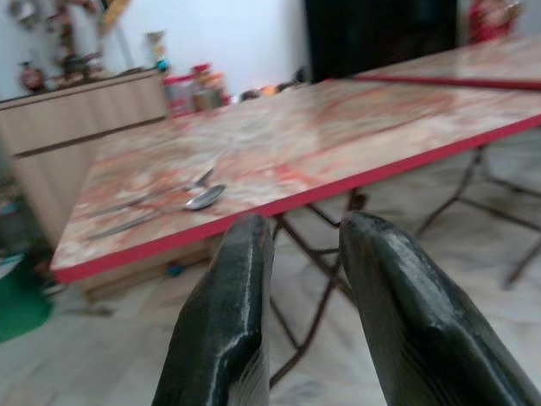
is pixel (343, 104) more distant from the lens than pixel (256, 221) Answer: yep
Give the depth of pixel (372, 137) relative to the camera. In millimetres, please. Answer in a sentence. Answer: It's roughly 552 millimetres from the lens.
Is the spoon at (204, 197) nearer the camera than pixel (123, 154), or is it the reverse? Tell me briefly. Answer: The spoon at (204, 197), by the look of it.
What distance separates pixel (267, 170) from the camera (millimetres)? Tell me briefly. Answer: About 500 millimetres from the camera.
How far does the spoon at (204, 197) sit from pixel (267, 170) (millimetres)? Answer in a sentence. Answer: That's roughly 108 millimetres.
distance camera pixel (223, 281)
In millimetres, please. Answer in a sentence. Answer: The depth is 66 millimetres.
